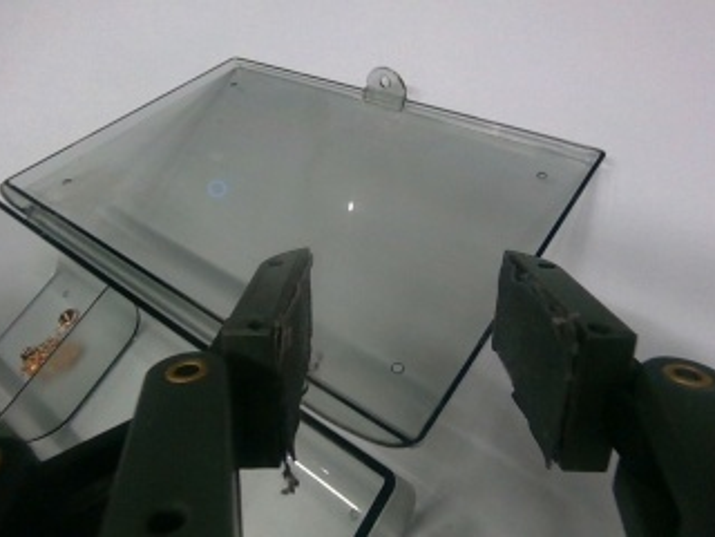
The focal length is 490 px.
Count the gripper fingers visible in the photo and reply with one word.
Two
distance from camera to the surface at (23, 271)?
Along the camera's viewing axis, the surface at (23, 271) is 21.1 centimeters out.
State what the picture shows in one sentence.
A dark two-fingered gripper is held over a clear plastic box with a see-through lid, with a small gold-coloured chain visible at the left.
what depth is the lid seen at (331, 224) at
The depth of the lid seen at (331, 224) is 18.6 centimeters.
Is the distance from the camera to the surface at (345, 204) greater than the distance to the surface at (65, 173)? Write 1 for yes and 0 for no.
0
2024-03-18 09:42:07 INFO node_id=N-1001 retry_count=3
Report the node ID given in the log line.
The node ID is N-1001.
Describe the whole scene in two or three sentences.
A clear plastic box with a transparent lid sits on a plain, pale surface. A small gold or copper-coloured chain lies at the left, in a clear compartment. Two dark gripper fingers reach in from the bottom of the view.
